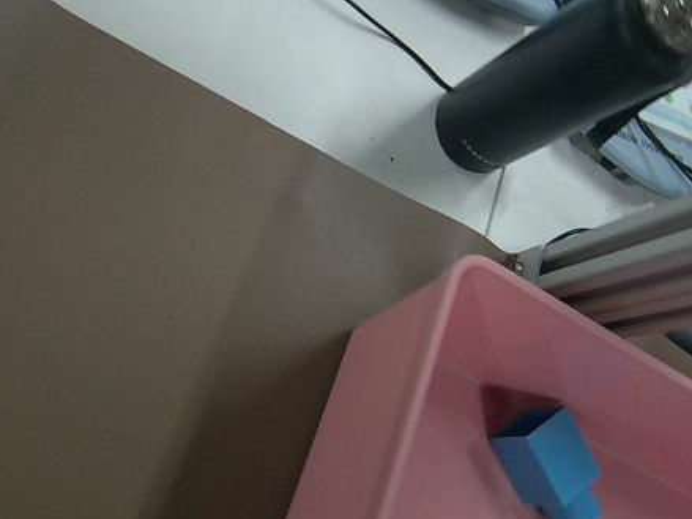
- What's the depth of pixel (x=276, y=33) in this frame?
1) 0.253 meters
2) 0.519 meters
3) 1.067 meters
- 2
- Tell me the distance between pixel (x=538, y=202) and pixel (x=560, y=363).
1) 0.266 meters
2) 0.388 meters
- 1
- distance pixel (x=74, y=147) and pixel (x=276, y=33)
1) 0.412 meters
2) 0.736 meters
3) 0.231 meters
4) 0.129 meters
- 3
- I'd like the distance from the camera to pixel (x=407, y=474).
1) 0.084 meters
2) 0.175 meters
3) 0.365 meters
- 3
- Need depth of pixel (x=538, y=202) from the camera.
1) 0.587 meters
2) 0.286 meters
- 1
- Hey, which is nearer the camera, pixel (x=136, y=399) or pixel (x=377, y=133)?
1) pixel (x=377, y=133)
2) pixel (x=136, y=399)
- 2
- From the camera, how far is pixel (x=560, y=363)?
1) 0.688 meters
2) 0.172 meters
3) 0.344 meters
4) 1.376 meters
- 3
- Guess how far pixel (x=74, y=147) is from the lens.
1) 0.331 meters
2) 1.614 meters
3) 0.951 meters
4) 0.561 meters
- 1
